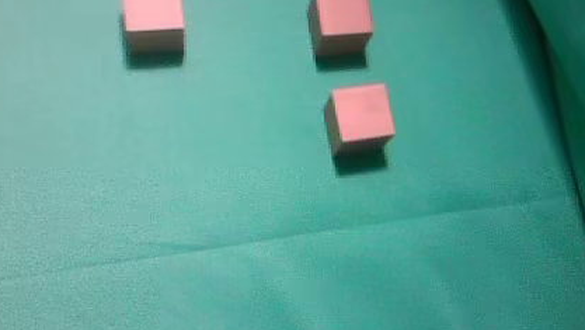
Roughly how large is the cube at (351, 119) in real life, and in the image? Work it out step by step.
Real span ≈ 3.6 cm
Opposite edges: (327, 124), (391, 113)
Span in pixels = √((391 − 327)² + (124 − 113)²) = 65 px
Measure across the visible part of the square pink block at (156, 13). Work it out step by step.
Real span ≈ 3.0 cm
Opposite edges: (123, 16), (182, 12)
Span in pixels = √((182 − 123)² + (16 − 12)²) = 59 px
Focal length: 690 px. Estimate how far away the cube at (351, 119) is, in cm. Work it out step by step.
Distance = focal length × real span / span in pixels = 690 × 3.6 / 65 = 38.2 cm
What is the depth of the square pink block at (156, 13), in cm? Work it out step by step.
Distance = focal length × real span / span in pixels = 690 × 3.0 / 59 = 35.1 cm
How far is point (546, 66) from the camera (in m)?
0.433
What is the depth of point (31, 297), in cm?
34.7
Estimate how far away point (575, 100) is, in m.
0.408
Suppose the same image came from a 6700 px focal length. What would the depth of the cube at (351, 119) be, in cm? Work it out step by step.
Distance = focal length × real span / span in pixels = 6700 × 3.6 / 65 = 371.1 cm
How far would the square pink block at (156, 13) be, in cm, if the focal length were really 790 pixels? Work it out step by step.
Distance = focal length × real span / span in pixels = 790 × 3.0 / 59 = 40.2 cm
